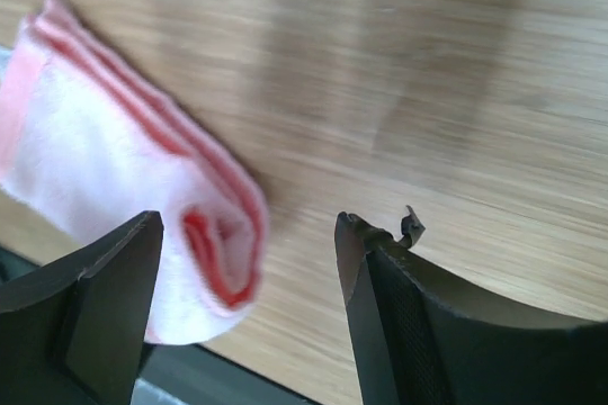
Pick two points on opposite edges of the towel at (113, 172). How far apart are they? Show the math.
True size ≈ 16.3 cm
Endpoints: (7, 67), (250, 308)
Size in pixels = √((250 - 7)² + (308 - 67)²) = 342 px
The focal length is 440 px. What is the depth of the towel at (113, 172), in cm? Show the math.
Depth = focal length · true size / size in pixels = 440 · 16.3 / 342 = 21.0 cm
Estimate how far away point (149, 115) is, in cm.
19.7
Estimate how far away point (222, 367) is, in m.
0.332
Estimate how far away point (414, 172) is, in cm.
16.5
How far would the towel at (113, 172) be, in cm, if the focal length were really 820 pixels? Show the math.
Depth = focal length · true size / size in pixels = 820 · 16.3 / 342 = 39.1 cm
